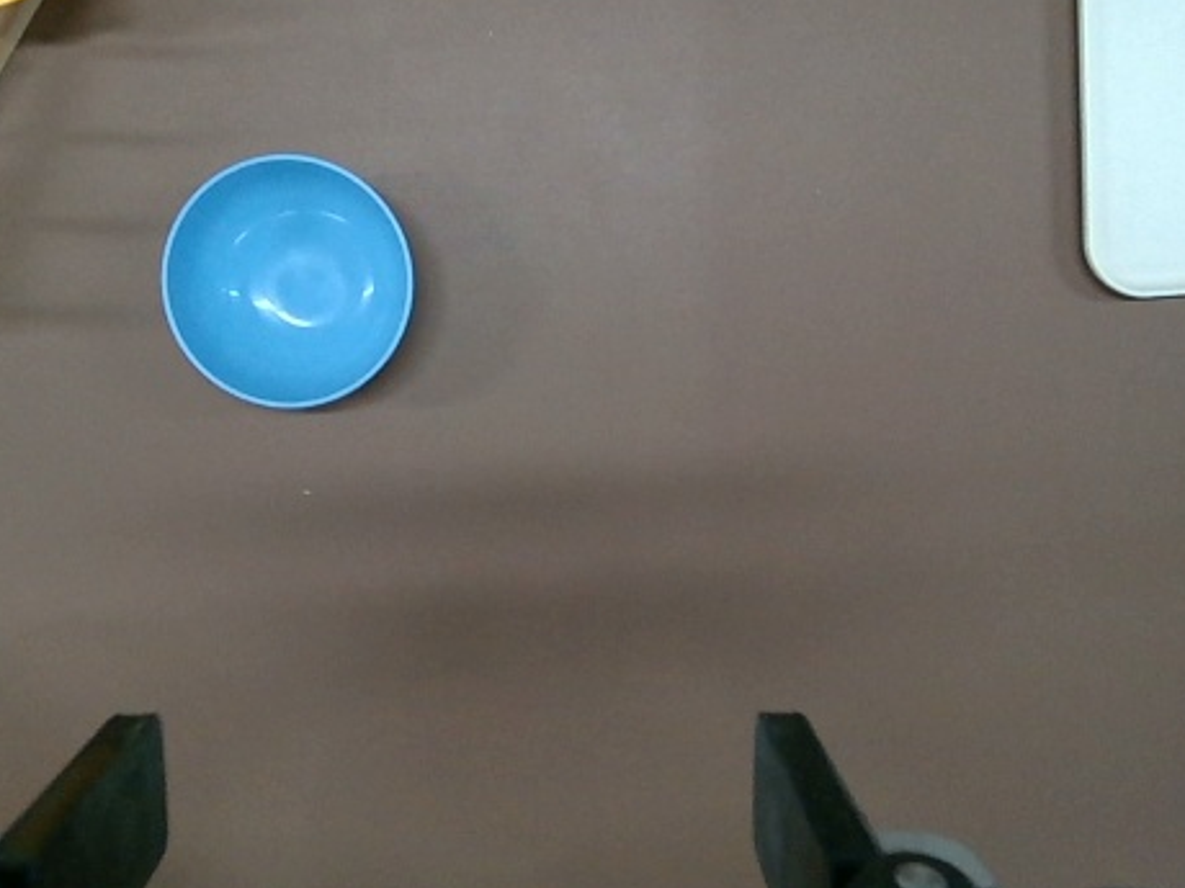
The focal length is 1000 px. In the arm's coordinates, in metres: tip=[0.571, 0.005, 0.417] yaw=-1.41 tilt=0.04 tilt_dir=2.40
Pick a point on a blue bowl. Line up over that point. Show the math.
Blue bowl: at (287, 258)
Where the gripper would land: (530, 386)
Error right in the image ≈ -0.137 m
Error up in the image ≈ 0.076 m
Image right, in the arm's axes = (cos(yaw), sin(yaw)) = (cos(-1.41), sin(-1.41)) = (0.160, -0.987)
Image up, in the arm's axes = (-sin(yaw), cos(yaw)) = (0.987, 0.160)
Move = error right × image right + error up × image up = -0.137 × (0.160, -0.987) + 0.076 × (0.987, 0.160) = (0.053, 0.147) m
Goal = tip + move = (0.571, 0.005) + (0.053, 0.147) = (0.624, 0.152) m
Distance to move = √(0.053² + 0.147²) = 0.156 m
Lined up already (within 0.02 m)? 0.156 ≥ 0.02, so no
